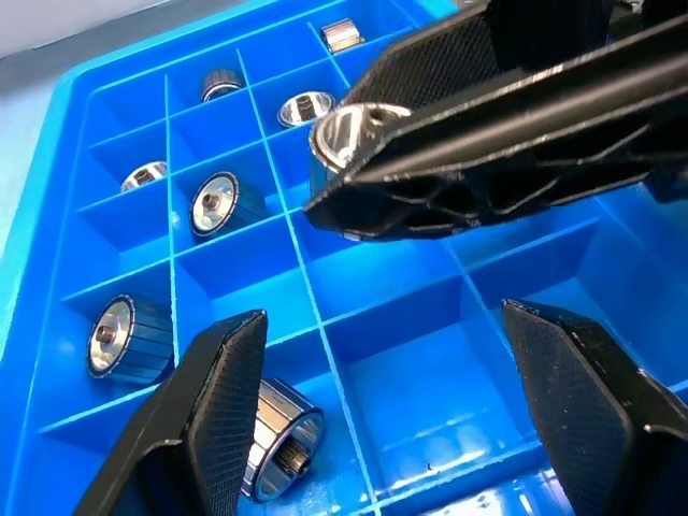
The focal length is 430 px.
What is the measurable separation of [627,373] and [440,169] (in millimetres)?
46

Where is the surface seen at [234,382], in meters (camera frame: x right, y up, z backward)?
(-0.021, -0.023, -0.080)

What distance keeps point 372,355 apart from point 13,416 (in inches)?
4.79

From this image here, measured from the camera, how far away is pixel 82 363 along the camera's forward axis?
170mm

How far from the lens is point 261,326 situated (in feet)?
0.33

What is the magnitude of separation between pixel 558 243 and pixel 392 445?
0.09 metres

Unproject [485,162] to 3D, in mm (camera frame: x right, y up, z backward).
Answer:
(25, 18, -74)

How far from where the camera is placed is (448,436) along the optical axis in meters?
0.15

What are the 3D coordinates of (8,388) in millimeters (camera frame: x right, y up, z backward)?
(-108, -40, -133)

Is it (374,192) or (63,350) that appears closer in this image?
(374,192)

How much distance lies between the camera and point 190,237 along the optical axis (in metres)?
0.20

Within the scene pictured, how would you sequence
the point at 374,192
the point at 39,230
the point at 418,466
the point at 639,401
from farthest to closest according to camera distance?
1. the point at 39,230
2. the point at 418,466
3. the point at 374,192
4. the point at 639,401

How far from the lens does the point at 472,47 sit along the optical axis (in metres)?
0.11

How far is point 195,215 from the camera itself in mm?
207

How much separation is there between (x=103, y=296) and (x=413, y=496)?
0.483 feet

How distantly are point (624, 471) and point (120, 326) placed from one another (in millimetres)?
172

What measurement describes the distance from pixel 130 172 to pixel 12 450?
6.63 inches

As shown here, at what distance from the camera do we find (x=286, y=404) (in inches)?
5.56

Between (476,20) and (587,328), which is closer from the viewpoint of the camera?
(587,328)

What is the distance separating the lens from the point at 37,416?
137 millimetres

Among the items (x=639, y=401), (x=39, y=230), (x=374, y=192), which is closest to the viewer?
(x=639, y=401)

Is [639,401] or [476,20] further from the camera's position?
[476,20]

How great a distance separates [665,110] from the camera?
0.215 ft
